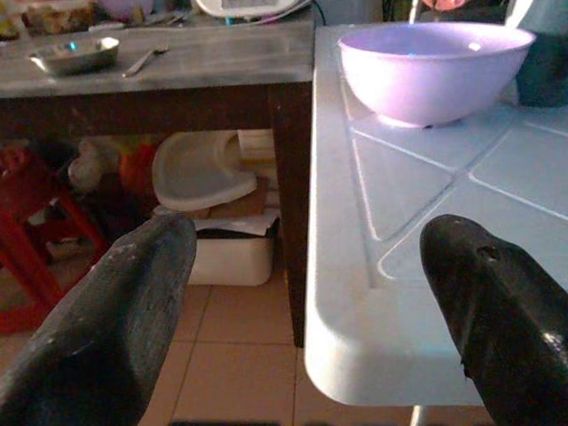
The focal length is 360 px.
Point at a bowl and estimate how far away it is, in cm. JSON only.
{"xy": [432, 73], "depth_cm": 23.9}
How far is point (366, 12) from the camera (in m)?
1.01
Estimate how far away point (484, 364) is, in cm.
7.3
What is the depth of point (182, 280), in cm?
9.1
